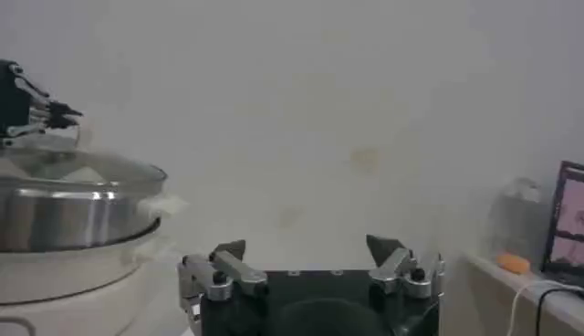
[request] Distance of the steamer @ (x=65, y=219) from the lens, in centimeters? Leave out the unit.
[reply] 31
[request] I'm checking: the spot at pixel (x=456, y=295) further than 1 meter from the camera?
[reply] nope
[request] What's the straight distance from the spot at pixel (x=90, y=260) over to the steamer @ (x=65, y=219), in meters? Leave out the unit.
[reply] 0.06
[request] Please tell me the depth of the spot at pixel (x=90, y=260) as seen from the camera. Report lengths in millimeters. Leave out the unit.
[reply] 332
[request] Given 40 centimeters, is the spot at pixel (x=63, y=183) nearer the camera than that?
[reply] yep
